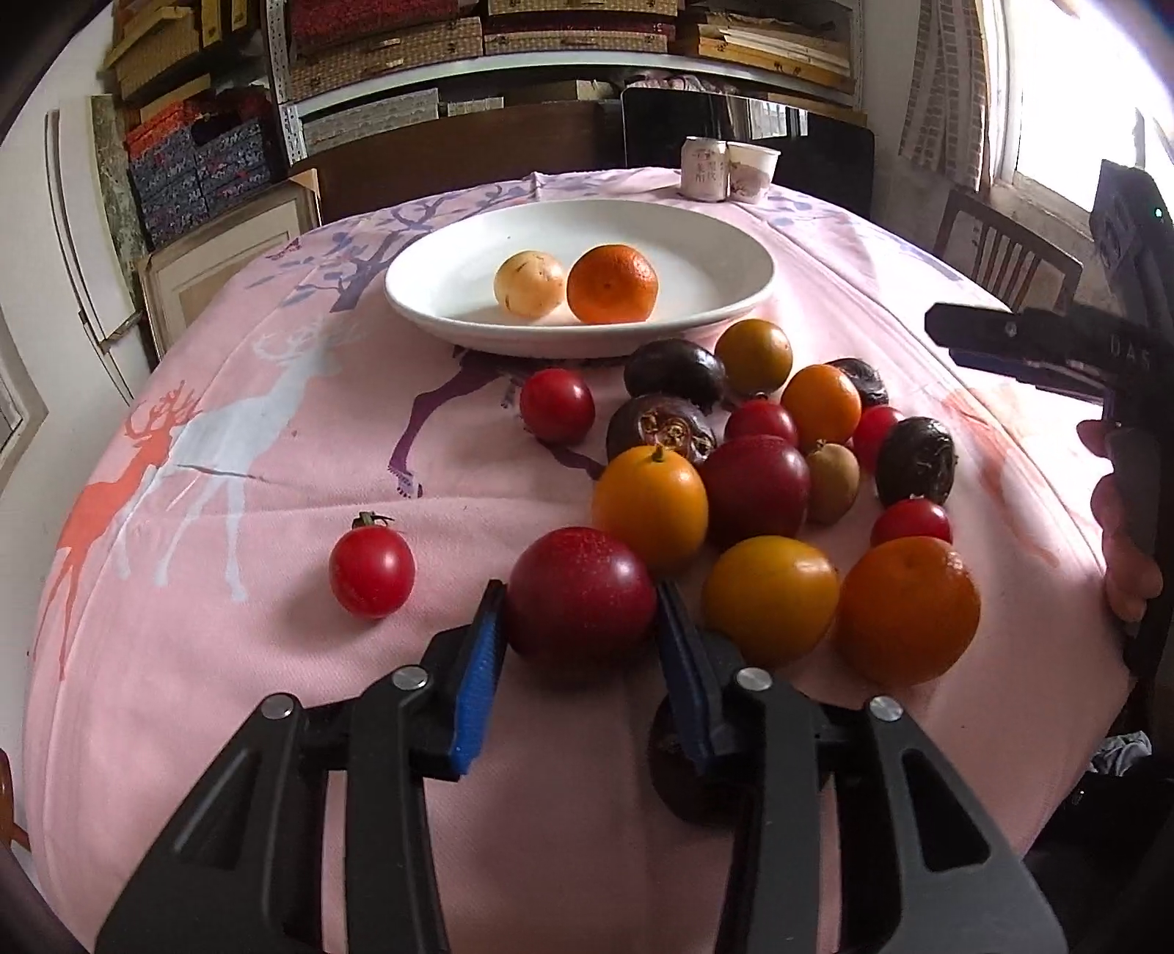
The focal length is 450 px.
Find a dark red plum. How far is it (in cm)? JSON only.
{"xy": [580, 599], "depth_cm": 9.8}
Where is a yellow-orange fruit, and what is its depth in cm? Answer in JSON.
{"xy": [650, 500], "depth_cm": 12.0}
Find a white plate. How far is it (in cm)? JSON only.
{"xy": [720, 287], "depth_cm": 27.5}
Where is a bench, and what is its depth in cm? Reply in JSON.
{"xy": [221, 661], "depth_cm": 11.4}
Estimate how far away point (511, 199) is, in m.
0.51
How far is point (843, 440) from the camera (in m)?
0.16
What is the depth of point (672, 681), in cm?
9.1
